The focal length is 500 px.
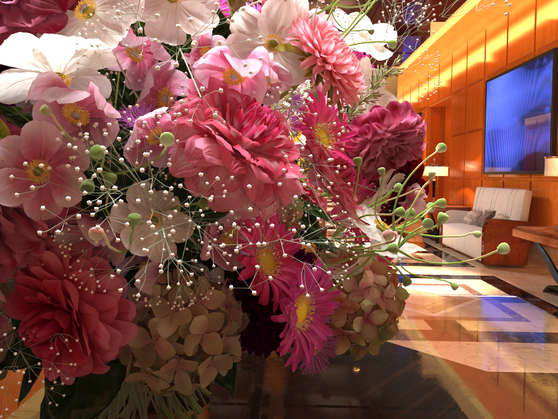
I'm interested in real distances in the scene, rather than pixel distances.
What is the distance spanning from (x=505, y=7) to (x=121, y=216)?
8130 mm

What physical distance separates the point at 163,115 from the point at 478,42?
8.87m

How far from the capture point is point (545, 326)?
1.10 meters

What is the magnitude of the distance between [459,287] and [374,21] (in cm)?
404

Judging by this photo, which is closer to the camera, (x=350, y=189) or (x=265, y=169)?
(x=265, y=169)

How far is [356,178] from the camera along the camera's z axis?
1.92 ft

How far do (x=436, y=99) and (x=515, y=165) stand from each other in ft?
13.4

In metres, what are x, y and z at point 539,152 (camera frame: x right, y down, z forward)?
(3.16, -0.69, 6.02)

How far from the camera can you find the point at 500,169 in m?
7.12

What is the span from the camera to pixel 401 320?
1.13 meters

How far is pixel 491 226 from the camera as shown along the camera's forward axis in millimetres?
5918

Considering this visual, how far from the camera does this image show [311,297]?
1.40ft

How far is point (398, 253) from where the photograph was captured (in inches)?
276

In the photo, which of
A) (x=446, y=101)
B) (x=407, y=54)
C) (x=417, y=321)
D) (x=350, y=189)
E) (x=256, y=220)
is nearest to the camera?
(x=256, y=220)

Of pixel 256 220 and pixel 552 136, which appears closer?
pixel 256 220

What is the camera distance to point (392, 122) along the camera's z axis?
20.1 inches

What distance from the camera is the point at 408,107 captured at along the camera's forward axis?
1.71 ft

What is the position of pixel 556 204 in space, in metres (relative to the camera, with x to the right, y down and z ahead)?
(3.20, -0.06, 5.74)

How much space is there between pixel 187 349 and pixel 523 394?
591mm

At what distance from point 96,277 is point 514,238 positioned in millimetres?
6277

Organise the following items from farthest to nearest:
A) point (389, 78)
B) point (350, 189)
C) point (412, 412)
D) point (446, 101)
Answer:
1. point (389, 78)
2. point (446, 101)
3. point (412, 412)
4. point (350, 189)

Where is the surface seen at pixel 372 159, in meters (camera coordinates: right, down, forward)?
(0.10, -0.05, 0.54)
